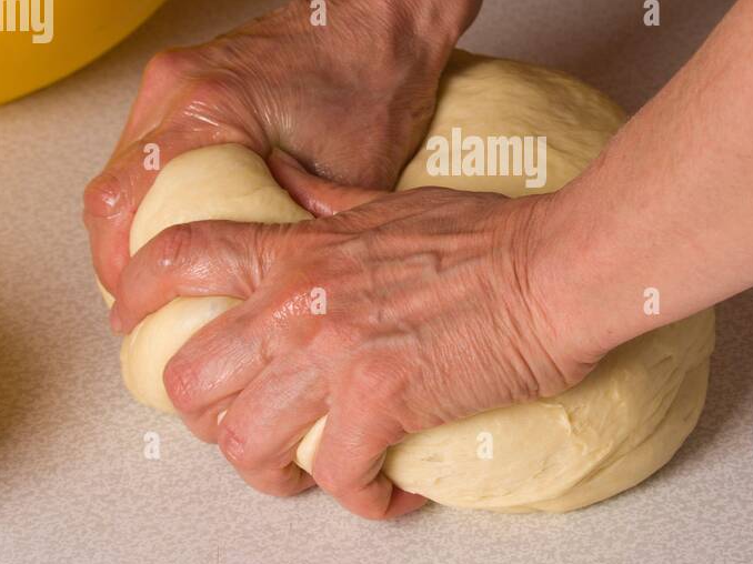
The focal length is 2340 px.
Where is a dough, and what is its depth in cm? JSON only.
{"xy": [524, 433], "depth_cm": 75.4}
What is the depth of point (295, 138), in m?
0.838
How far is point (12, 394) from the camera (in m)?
0.806
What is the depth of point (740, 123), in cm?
65.9
